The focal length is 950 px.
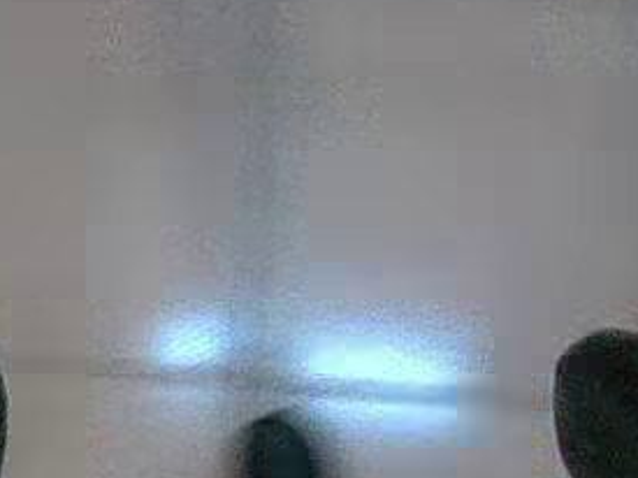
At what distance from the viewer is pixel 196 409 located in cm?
62.8

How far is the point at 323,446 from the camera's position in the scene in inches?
24.83

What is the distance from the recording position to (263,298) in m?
0.643

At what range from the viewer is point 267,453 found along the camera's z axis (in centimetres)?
62.0

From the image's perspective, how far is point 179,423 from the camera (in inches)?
24.64

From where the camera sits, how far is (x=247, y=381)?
63.4 centimetres

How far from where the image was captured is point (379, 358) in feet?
2.109

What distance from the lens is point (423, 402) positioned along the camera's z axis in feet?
2.100

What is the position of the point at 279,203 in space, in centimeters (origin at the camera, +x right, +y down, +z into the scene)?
(-2.8, -2.4, 65.3)

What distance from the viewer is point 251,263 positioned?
0.646m
